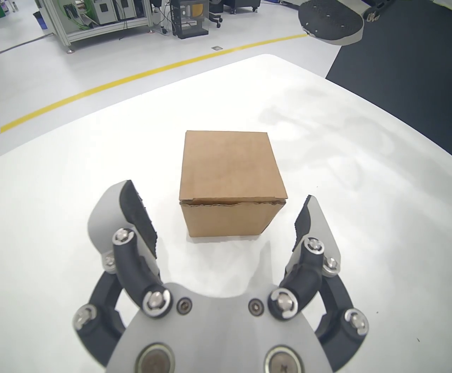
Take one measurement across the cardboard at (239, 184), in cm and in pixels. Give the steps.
Physical size ≈ 8.1 cm
Edges: (180, 184), (283, 184)
Size in pixels = 283 - 180 = 103 px
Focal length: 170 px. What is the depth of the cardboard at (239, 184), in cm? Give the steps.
Depth = focal length × physical size / size in pixels = 170 × 8.1 / 103 = 13.4 cm
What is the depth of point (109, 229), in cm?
8.1
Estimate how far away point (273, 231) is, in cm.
20.2
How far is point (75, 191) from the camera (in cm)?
21.5
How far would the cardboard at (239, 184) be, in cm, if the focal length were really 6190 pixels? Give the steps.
Depth = focal length × physical size / size in pixels = 6190 × 8.1 / 103 = 486.8 cm
